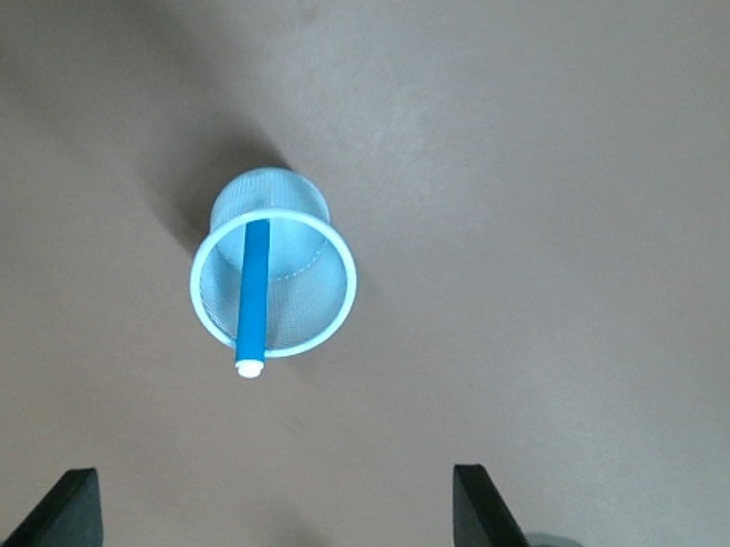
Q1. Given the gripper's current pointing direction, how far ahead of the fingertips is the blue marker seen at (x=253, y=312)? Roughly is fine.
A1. 7 inches

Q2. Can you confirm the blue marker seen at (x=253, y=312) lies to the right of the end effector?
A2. no

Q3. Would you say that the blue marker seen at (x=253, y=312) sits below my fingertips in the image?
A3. no

